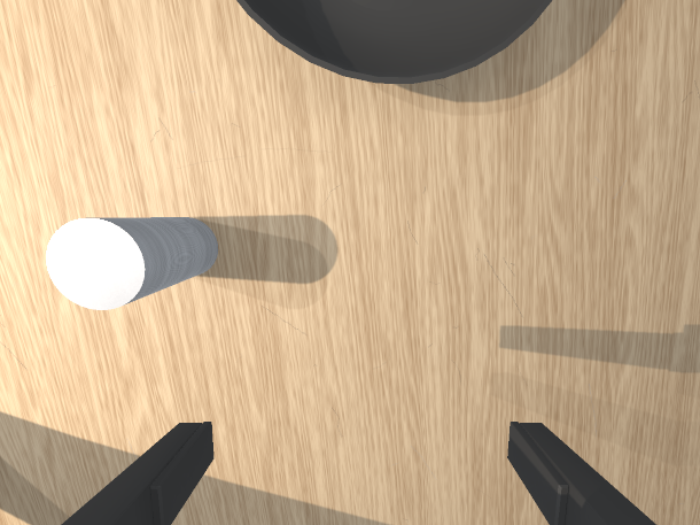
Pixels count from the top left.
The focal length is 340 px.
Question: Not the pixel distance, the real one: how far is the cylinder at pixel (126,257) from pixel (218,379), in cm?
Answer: 12.9 cm

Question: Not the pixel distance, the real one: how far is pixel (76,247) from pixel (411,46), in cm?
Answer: 20.1 cm

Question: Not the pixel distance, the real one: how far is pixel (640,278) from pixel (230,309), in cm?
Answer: 29.9 cm

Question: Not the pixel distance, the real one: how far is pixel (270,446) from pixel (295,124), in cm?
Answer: 22.9 cm

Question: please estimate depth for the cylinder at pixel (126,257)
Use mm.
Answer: 147 mm

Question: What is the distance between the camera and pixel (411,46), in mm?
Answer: 204 mm

